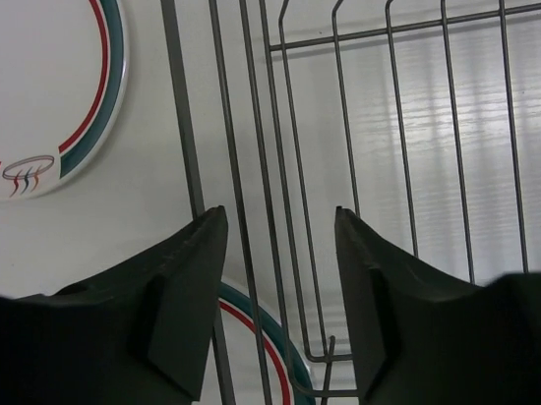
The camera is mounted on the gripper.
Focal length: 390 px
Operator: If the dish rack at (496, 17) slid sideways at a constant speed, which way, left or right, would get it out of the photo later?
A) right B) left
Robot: B
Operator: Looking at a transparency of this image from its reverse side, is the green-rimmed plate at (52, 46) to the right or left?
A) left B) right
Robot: B
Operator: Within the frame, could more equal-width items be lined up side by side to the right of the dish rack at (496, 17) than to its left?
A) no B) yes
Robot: A
